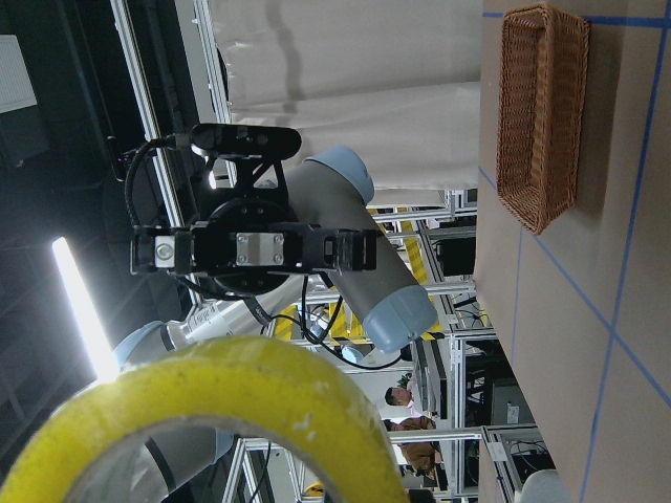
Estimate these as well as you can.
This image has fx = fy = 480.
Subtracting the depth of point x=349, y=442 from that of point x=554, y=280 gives 77.0 centimetres.
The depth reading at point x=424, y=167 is 195.6 centimetres.
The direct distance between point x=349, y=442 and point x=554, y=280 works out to 86.5 centimetres.
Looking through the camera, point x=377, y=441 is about 11.7 centimetres away.
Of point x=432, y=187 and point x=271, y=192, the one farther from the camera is point x=432, y=187.
